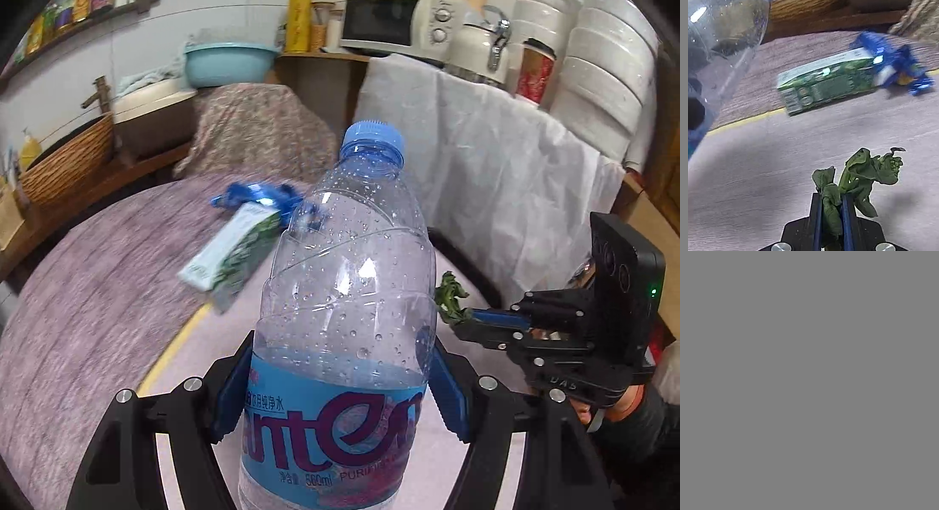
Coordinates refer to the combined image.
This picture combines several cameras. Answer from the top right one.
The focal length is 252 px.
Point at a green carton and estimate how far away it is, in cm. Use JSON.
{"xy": [827, 84], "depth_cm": 29.8}
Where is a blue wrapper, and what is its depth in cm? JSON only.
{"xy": [901, 65], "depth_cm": 26.7}
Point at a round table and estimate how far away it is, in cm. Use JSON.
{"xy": [749, 200], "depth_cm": 22.5}
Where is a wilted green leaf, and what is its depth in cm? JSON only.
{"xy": [860, 172], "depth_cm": 13.0}
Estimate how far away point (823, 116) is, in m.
0.305
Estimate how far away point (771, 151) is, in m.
0.275
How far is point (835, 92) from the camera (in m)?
0.307
